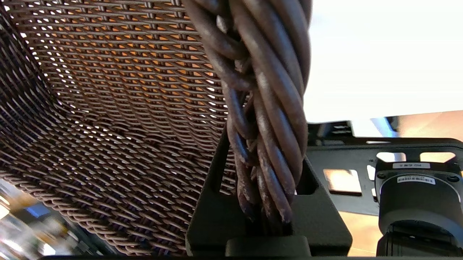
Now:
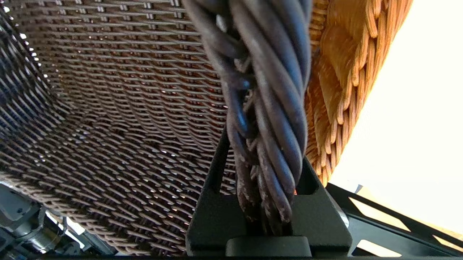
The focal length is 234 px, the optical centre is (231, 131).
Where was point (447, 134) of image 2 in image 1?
[323, 55]
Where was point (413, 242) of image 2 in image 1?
[355, 152]
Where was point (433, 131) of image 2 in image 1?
[314, 57]
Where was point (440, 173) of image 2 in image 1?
[342, 86]
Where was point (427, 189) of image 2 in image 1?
[345, 104]
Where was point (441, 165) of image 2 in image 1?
[338, 80]
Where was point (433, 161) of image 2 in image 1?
[331, 80]
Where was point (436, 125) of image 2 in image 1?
[312, 52]
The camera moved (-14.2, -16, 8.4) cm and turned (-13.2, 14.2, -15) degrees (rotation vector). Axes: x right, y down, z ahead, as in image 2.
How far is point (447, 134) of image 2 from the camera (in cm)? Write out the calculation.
Same point in image 1: (323, 55)
Lens distortion: small
Corrected for the turn = (323, 55) rotated by (13.2, -14.2, 15) degrees = (290, 19)
Disparity in x = 290 - 447 = -157 px
Pixels from centre = 290 - 231 = 59 px
Depth = (focal length * move right - pixels from centre * move ahead) / disparity = (234 * (-14.2) - 59 * 8.4) / (-157) = (-3322.8 - 495.6) / (-157) = -3818.4 / (-157) = 24.3 cm
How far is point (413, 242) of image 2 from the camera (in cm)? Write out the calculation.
Same point in image 1: (355, 152)
Lens distortion: small
Corrected for the turn = (355, 152) rotated by (13.2, -14.2, 15) degrees = (286, 120)
Disparity in x = 286 - 413 = -127 px
Pixels from centre = 286 - 231 = 55 px
Depth = (focal length * move right - pixels from centre * move ahead) / disparity = (234 * (-14.2) - 55 * 8.4) / (-127) = (-3322.8 - 462) / (-127) = -3784.8 / (-127) = 29.8 cm
